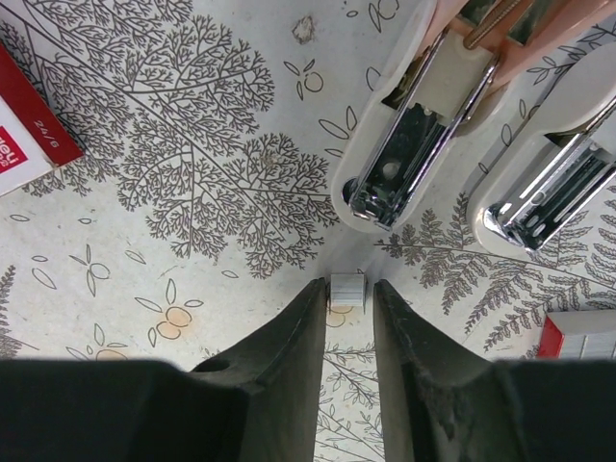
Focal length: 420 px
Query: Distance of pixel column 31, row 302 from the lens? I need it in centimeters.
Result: 16.2 cm
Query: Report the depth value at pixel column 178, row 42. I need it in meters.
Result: 0.120 m
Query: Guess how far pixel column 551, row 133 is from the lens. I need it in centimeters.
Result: 11.1 cm
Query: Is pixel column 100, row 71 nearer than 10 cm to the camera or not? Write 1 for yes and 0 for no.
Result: 0
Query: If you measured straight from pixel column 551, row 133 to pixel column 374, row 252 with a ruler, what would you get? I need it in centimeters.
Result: 6.6 cm
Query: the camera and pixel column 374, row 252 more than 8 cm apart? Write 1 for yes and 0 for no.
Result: 1
